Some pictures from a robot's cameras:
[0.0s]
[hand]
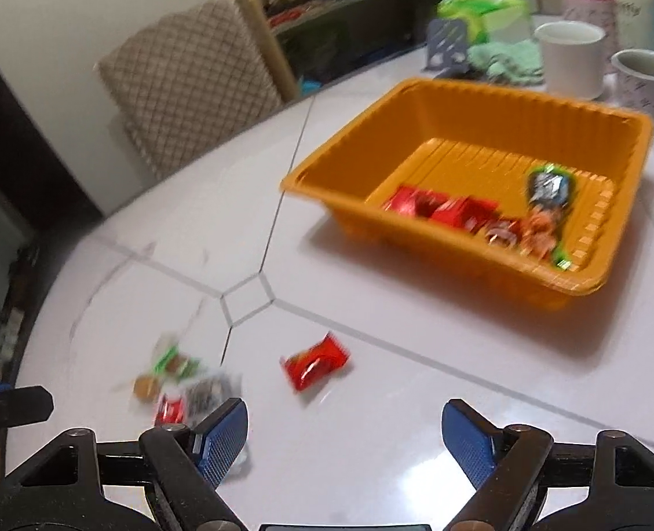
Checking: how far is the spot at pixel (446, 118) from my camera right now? The depth is 43.9 centimetres.
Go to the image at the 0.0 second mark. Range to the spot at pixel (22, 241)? Maybe 265.9 centimetres.
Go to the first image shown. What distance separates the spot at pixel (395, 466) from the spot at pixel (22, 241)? roughly 336.6 centimetres
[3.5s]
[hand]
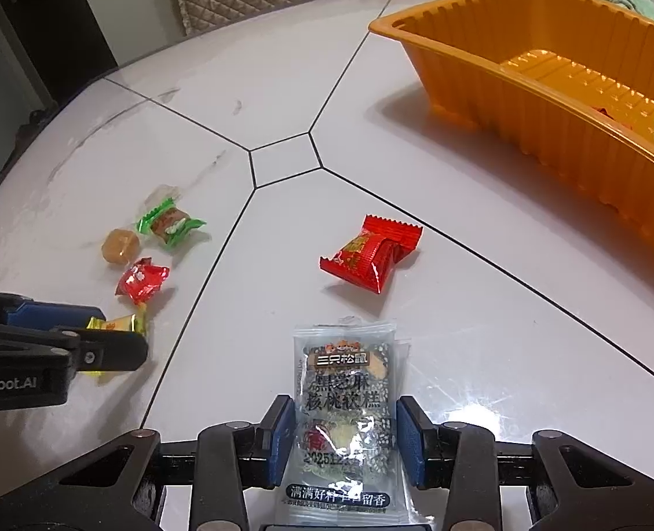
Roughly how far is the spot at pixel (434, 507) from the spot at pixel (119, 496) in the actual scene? Approximately 11.1 centimetres.
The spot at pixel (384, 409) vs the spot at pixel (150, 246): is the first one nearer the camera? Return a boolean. True
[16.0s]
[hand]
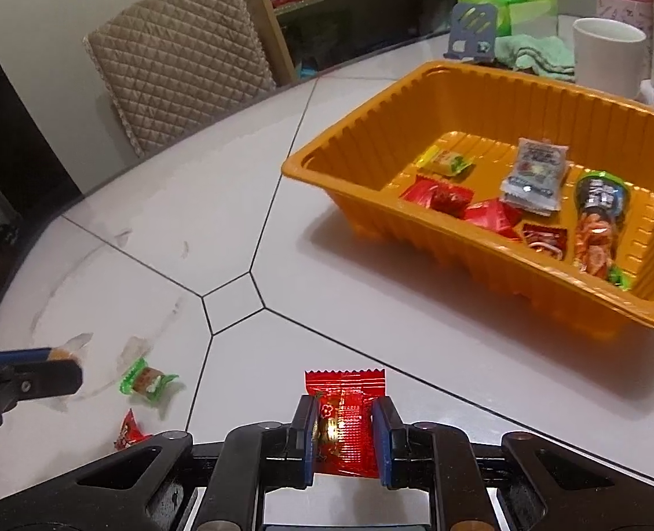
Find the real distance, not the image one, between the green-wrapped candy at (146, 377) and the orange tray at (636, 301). I'd say 30.8 centimetres.
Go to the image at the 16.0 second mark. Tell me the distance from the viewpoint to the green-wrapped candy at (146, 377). 28.8 centimetres, roughly.
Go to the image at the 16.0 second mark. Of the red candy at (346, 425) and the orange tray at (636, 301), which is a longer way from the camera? The orange tray.
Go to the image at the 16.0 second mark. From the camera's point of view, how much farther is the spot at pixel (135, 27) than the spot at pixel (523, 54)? That's about 49.3 centimetres.
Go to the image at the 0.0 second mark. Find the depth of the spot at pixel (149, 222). Approximately 58.5 centimetres.
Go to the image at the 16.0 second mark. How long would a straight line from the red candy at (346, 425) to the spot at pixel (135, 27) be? That's roughly 116.6 centimetres.
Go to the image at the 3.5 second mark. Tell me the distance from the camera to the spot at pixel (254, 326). About 21.2 centimetres.
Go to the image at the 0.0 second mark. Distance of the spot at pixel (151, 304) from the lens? 45.0 centimetres.
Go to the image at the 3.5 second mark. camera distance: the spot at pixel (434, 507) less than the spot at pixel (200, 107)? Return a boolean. True
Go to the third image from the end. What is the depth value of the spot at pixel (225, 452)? Roughly 10.2 centimetres from the viewpoint.
